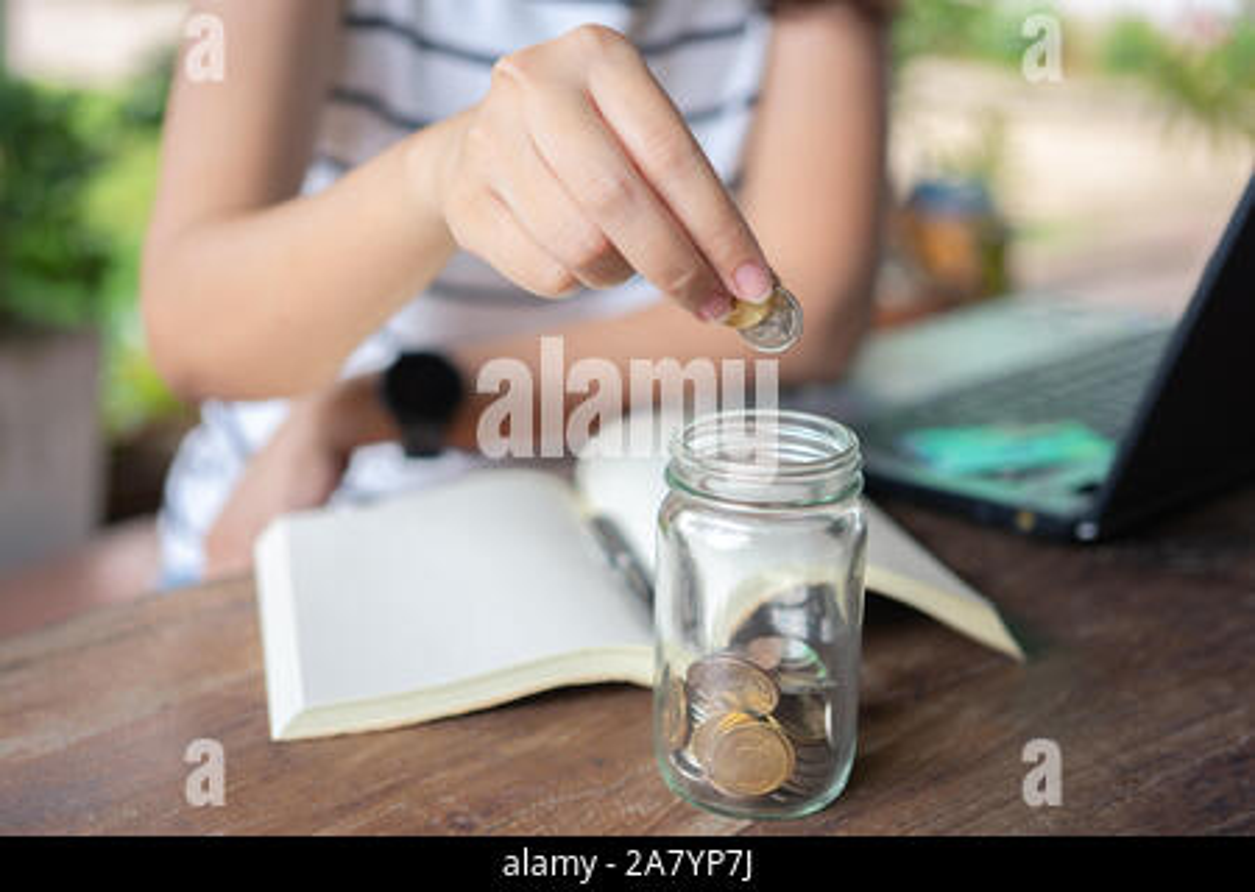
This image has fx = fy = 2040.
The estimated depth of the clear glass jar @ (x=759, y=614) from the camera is 0.706 m.
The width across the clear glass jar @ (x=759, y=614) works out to 0.067 m.
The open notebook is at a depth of 0.741 m.
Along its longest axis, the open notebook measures 0.262 m.
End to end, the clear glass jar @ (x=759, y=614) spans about 0.132 m.
